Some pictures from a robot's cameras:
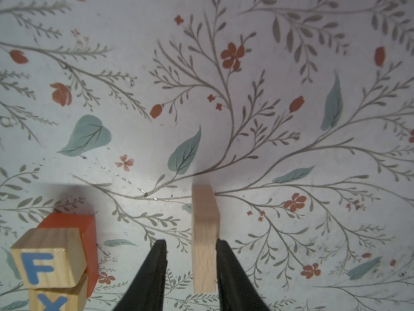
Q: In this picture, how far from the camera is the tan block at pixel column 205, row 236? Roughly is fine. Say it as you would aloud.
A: Ten centimetres
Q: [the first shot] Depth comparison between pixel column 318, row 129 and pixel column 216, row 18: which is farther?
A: Pixel column 318, row 129
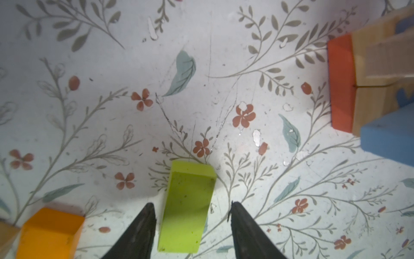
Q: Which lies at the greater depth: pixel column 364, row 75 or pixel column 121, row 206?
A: Pixel column 121, row 206
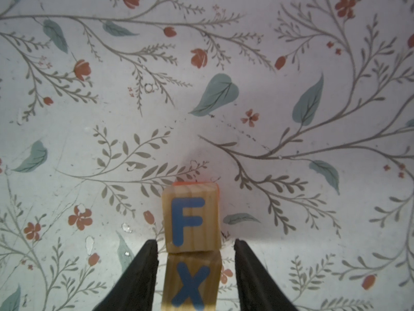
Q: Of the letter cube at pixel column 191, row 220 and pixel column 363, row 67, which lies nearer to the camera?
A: The letter cube at pixel column 191, row 220
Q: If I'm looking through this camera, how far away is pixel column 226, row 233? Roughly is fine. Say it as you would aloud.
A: Twelve centimetres
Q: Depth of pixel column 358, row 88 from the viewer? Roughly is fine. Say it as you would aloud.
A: Twelve centimetres
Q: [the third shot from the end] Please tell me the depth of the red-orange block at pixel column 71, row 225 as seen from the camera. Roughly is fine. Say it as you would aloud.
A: Eleven centimetres
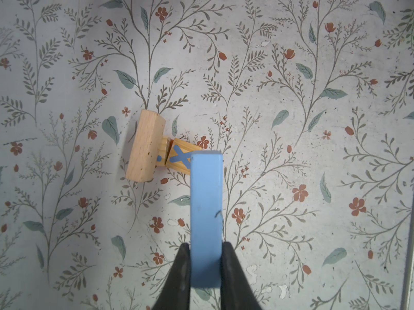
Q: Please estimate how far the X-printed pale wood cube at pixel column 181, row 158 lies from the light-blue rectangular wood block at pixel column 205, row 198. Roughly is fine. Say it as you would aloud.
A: Ten centimetres
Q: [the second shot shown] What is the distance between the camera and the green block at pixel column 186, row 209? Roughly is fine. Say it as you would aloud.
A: Nine centimetres
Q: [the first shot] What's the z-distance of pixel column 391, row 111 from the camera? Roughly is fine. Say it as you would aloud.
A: Twelve centimetres
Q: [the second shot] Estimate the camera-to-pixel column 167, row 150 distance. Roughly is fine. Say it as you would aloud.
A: Ten centimetres
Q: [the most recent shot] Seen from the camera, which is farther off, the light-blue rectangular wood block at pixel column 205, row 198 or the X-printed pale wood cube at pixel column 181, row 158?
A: The X-printed pale wood cube
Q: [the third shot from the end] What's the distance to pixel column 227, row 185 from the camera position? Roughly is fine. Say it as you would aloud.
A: Eleven centimetres
